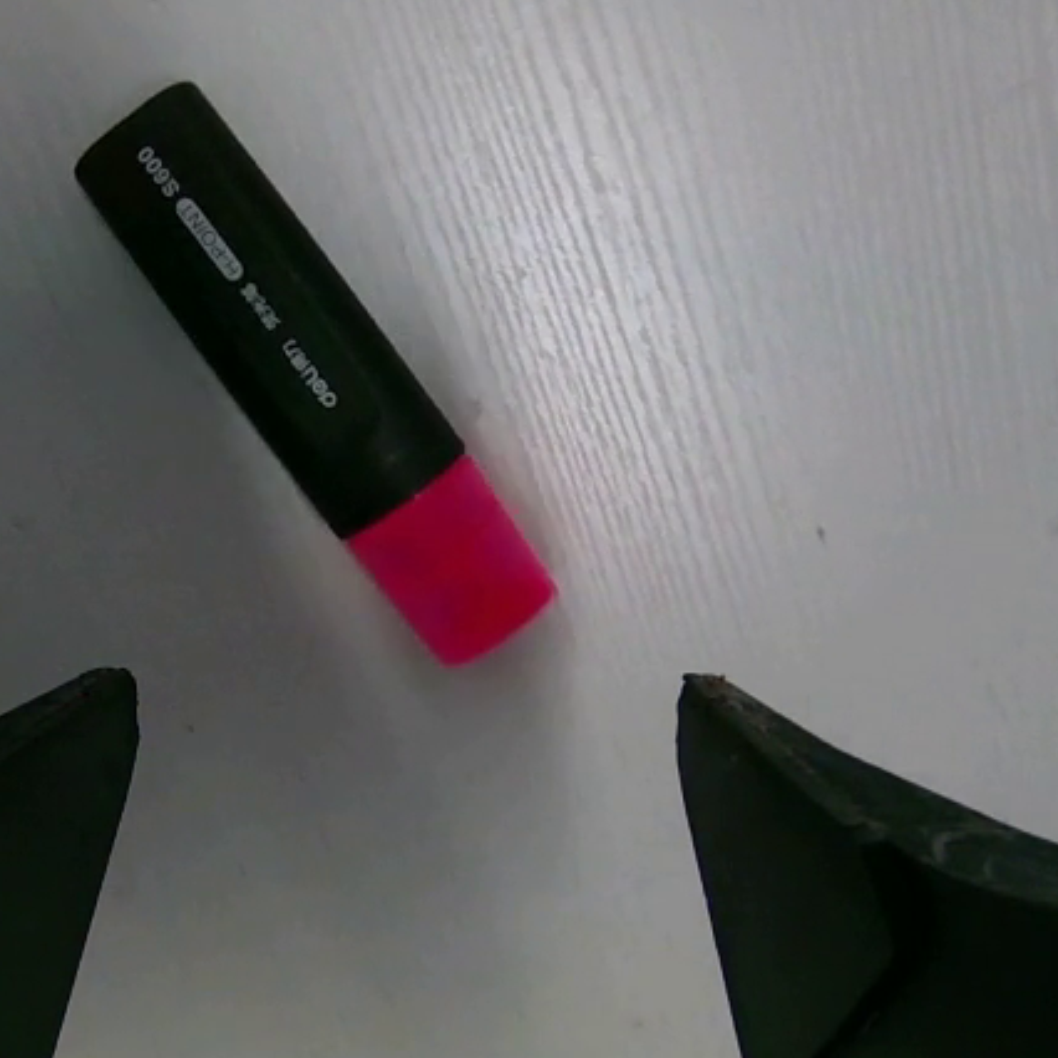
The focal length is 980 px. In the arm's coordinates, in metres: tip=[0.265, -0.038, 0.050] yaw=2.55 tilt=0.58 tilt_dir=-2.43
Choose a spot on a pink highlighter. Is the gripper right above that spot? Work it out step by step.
Pink highlighter: pixel (202, 224)
Where the gripper would land: (374, 603)
Error right in the image ≈ -0.027 m
Error up in the image ≈ 0.069 m
Image right, in the arm's axes = (cos(yaw), sin(yaw)) = (cos(2.55), sin(2.55)) = (-0.830, 0.558)
Image up, in the arm's axes = (-sin(yaw), cos(yaw)) = (-0.558, -0.830)
Move = error right × image right + error up × image up = -0.027 × (-0.830, 0.558) + 0.069 × (-0.558, -0.830) = (-0.016, -0.072) m
Goal = tip + move = (0.265, -0.038) + (-0.016, -0.072) = (0.249, -0.110) m
Distance to move = √((-0.016)² + (-0.072)²) = 0.074 m
Lined up (within 0.02 m)? 0.074 ≥ 0.02, so no
